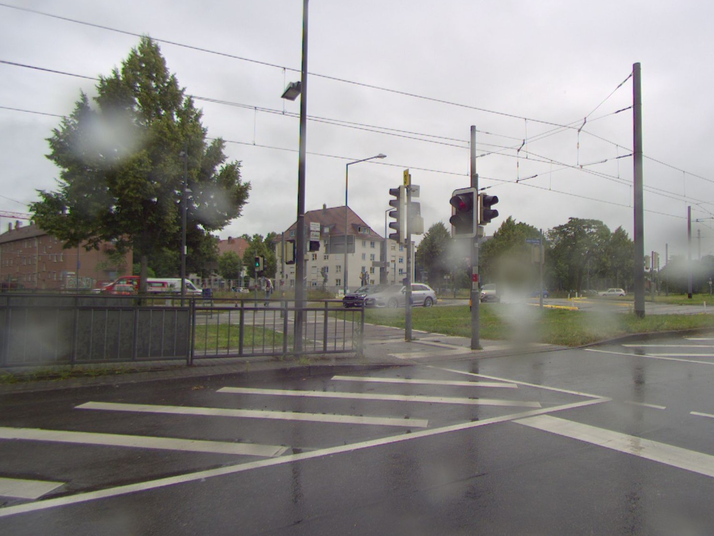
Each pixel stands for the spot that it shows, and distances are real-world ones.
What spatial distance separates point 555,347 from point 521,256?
6721 centimetres

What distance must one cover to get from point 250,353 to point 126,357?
180 centimetres

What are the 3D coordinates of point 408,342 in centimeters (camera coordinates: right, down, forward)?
(114, 157, 1061)

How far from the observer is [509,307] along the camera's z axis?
75.9 ft

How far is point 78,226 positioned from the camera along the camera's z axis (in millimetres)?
26966

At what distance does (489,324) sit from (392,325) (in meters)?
2.87

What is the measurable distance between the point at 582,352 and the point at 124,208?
83.2ft

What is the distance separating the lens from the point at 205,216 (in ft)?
99.4

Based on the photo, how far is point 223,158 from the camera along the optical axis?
3139cm

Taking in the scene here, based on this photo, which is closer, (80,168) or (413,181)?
(413,181)

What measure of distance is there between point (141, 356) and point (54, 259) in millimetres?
83527

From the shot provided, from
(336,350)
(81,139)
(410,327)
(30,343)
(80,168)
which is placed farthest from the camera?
(80,168)

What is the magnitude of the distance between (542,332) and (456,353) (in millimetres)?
3568

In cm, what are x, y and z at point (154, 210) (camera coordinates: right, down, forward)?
(-1102, -303, 2789)

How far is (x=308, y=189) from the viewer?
1844cm

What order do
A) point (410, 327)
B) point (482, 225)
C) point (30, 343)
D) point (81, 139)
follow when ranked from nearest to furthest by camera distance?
point (30, 343) → point (482, 225) → point (410, 327) → point (81, 139)

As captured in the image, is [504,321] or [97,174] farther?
[97,174]

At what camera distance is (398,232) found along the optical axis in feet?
39.4

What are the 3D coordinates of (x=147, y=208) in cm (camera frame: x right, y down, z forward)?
(-1214, -333, 2970)

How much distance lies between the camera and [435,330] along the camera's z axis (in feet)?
43.1

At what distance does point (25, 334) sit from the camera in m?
6.45

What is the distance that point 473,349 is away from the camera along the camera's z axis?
9.48m

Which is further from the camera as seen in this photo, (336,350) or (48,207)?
(48,207)
